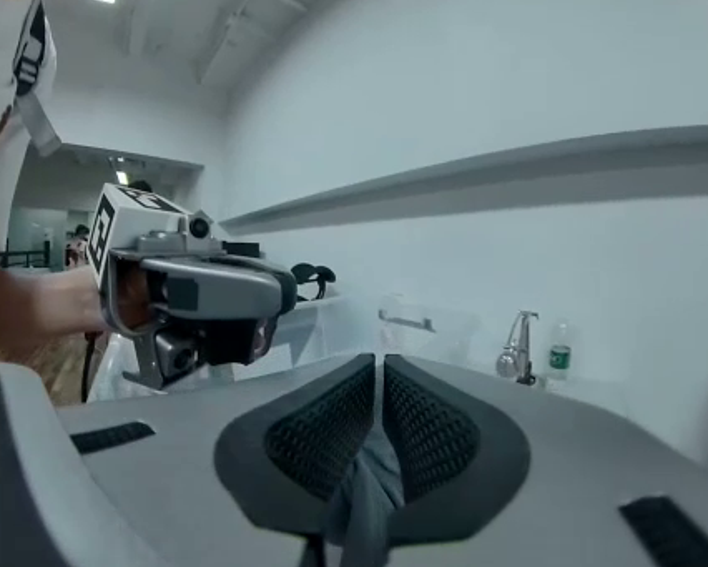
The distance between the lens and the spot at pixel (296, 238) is 169.2 centimeters.
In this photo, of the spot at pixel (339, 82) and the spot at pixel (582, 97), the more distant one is the spot at pixel (339, 82).
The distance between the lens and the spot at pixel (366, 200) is 120.6 centimeters.
